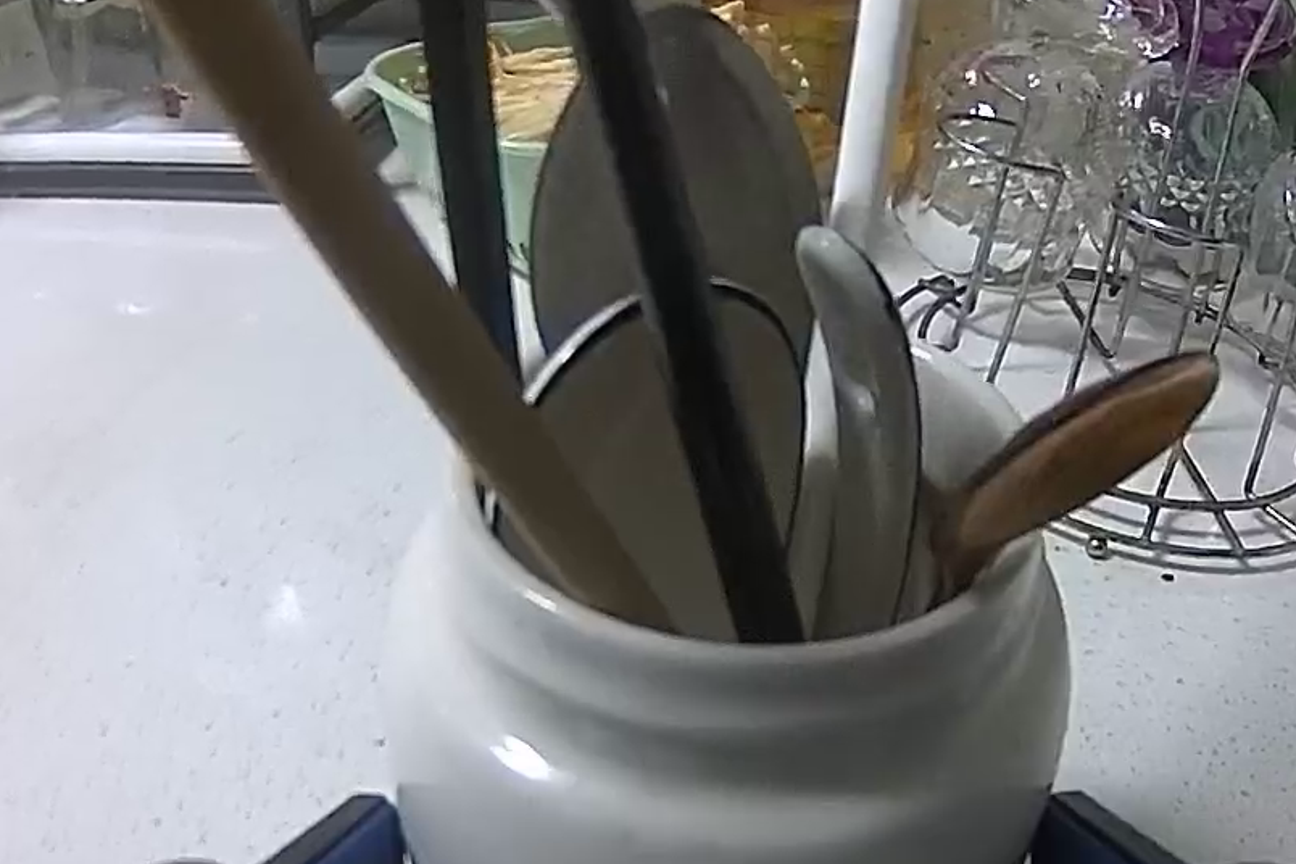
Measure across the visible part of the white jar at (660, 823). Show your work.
True size: about 6.2 cm
Endpoints: (396, 796), (1020, 861)
Apparent size = sqrt((1020 - 396)^2 + (861 - 796)^2) = 627 px
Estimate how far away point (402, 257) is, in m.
0.07
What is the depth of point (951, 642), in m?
0.10
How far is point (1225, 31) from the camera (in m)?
0.32
